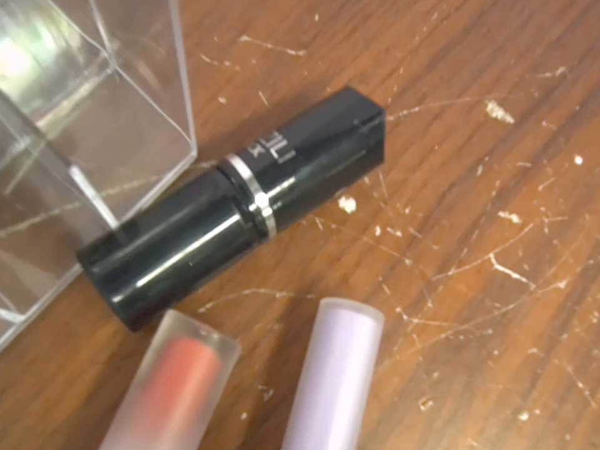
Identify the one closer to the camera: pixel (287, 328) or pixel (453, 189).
pixel (287, 328)
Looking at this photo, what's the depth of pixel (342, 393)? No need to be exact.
around 4 inches
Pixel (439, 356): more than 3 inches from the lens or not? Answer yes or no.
yes
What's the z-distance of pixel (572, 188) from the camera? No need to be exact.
around 6 inches
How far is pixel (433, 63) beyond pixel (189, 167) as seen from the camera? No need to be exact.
around 1 inch
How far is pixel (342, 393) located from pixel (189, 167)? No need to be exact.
around 3 inches
